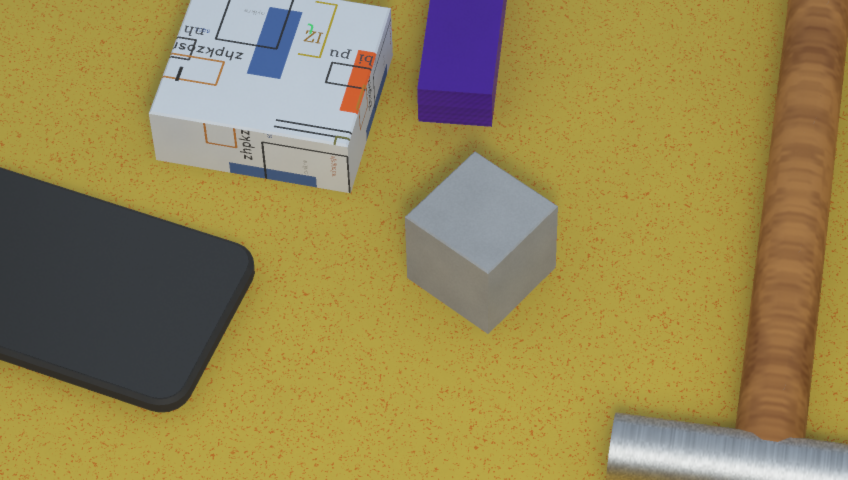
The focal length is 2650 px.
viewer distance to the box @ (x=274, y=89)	40.1 inches
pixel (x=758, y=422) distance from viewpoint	36.7 inches
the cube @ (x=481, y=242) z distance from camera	37.9 inches
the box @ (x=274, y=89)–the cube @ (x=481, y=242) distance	4.4 inches
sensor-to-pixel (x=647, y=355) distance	38.5 inches
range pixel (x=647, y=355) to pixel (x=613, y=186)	3.1 inches
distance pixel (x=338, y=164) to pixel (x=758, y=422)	7.6 inches
